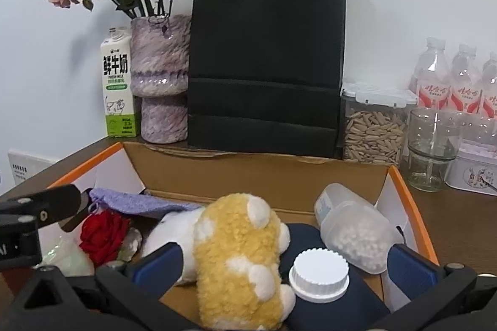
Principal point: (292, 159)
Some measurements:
Operator: How many inches is the yellow plush toy from the camera along each axis? The axes are x forward, y right, z up; give signed x, y, z.
Robot: (7.3, -1.1, -2.0)
